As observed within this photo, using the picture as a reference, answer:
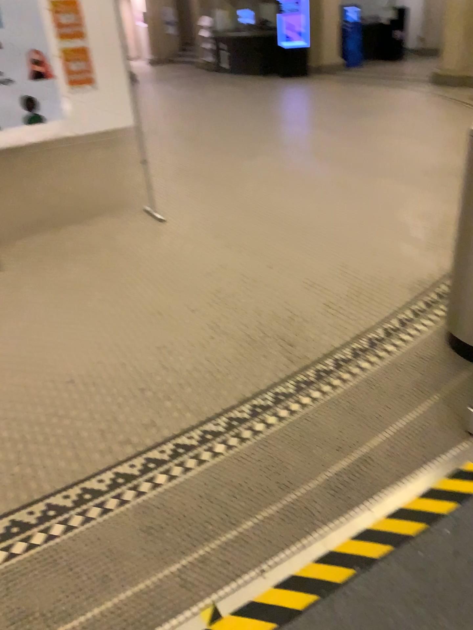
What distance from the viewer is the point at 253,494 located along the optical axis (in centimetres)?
177

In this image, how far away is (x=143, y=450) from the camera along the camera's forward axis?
1995mm

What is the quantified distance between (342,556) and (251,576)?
279mm

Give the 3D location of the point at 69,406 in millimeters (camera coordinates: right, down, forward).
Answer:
(-719, 424, 2256)

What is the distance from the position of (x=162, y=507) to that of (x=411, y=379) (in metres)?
1.16

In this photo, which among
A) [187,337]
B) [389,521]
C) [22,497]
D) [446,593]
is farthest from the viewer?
[187,337]

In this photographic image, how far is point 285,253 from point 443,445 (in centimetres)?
183

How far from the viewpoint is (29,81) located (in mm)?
3650

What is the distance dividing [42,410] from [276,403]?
1002mm

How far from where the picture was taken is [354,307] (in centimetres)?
278

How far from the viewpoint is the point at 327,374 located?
91.3 inches

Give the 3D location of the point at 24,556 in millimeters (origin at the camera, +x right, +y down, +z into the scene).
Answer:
(-662, 780, 1640)

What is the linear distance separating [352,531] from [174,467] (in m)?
0.66

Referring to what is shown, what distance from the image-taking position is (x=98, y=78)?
3.89 m

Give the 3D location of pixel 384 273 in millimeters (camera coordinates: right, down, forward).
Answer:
(881, -207, 3088)

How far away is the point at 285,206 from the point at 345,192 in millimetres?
584

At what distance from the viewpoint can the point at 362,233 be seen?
143 inches

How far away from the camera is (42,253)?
12.5 ft

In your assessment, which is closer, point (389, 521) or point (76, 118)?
point (389, 521)

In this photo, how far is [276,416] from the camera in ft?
6.92

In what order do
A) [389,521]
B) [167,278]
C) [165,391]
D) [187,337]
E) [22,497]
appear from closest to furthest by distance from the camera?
[389,521] → [22,497] → [165,391] → [187,337] → [167,278]

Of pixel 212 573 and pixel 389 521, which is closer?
pixel 212 573

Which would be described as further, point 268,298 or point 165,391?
point 268,298
